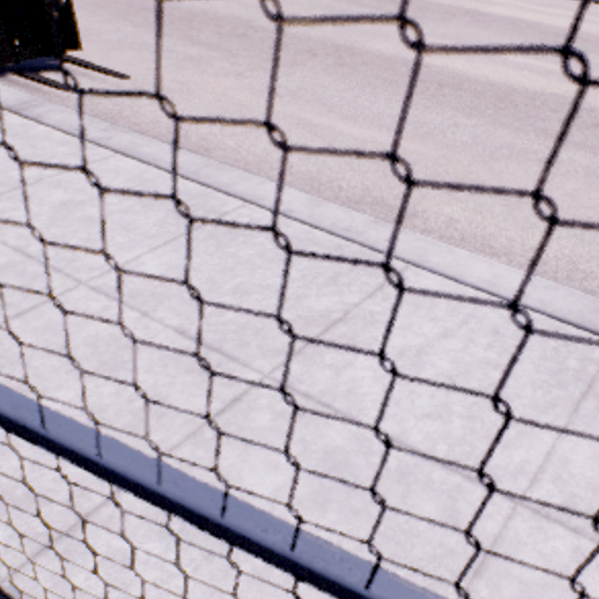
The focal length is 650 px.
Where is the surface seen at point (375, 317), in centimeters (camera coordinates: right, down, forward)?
(42, 10, 337)

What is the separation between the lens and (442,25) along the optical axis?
33.7 feet

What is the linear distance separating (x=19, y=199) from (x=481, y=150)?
150 inches

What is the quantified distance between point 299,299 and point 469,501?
59.8 inches

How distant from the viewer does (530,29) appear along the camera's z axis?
10265mm

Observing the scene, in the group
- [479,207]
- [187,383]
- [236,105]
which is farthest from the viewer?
[236,105]

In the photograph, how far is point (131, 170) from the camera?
4903mm

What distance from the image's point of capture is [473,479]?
245cm

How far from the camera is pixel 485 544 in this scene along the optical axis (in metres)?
2.21

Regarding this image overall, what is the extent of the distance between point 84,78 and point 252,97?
70.6 inches

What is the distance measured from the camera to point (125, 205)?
4455mm

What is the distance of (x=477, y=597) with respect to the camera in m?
2.04

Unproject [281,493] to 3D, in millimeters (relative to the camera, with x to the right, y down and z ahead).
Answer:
(-49, 730, 2459)

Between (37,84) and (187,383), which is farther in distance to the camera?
(37,84)

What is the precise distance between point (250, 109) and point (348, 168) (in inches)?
66.2

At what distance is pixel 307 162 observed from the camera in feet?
18.8

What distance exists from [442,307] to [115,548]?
6.40 feet

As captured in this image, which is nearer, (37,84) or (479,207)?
(479,207)

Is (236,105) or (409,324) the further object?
(236,105)

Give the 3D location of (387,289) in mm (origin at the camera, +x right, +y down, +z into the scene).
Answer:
(510, -51, 3589)

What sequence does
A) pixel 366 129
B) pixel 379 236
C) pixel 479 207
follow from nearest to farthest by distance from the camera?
1. pixel 379 236
2. pixel 479 207
3. pixel 366 129

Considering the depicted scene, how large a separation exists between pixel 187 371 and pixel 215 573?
1067 millimetres

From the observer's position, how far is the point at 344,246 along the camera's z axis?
3990 mm
